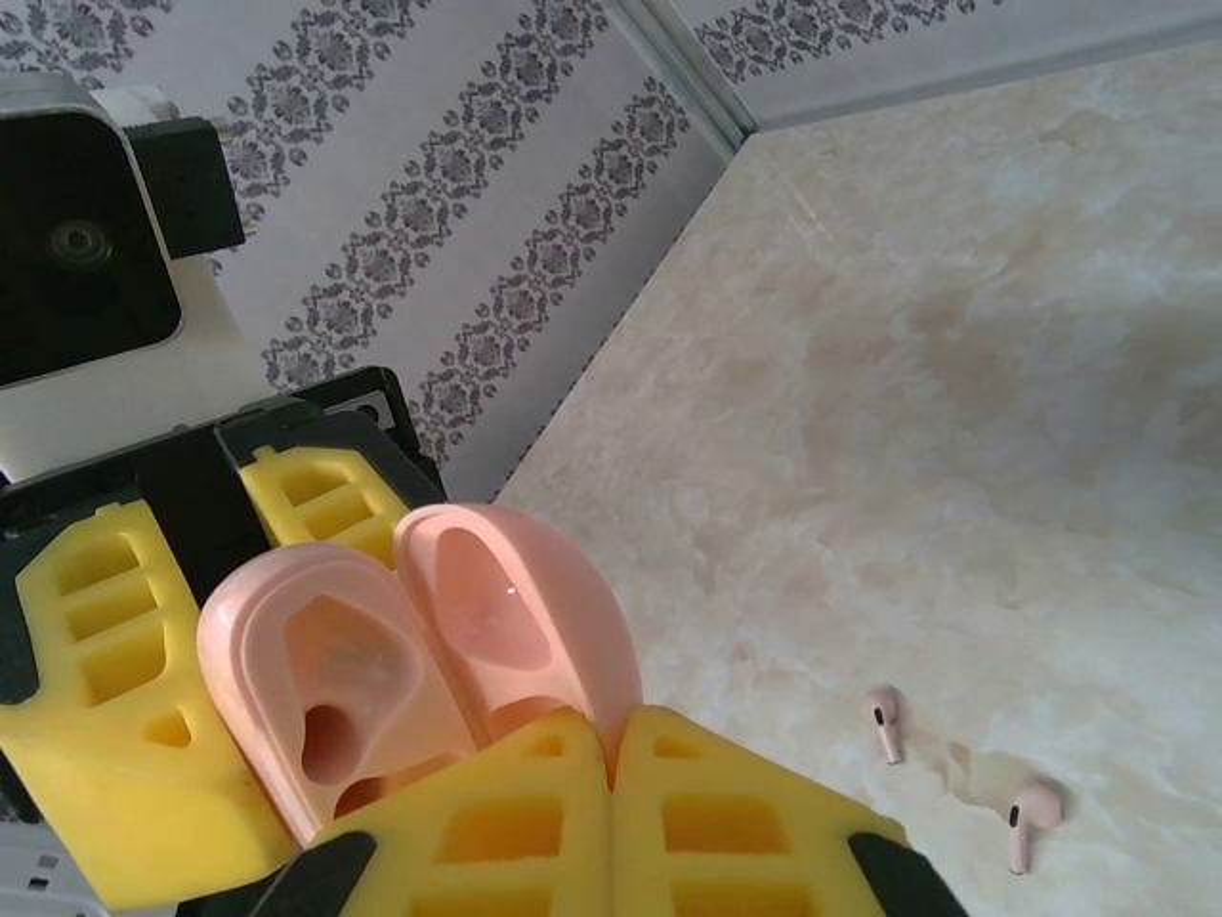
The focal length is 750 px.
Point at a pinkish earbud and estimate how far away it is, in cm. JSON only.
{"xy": [1037, 803], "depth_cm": 28.1}
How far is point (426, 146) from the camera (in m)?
0.691
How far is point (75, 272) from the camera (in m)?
0.125
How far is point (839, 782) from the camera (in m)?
0.345
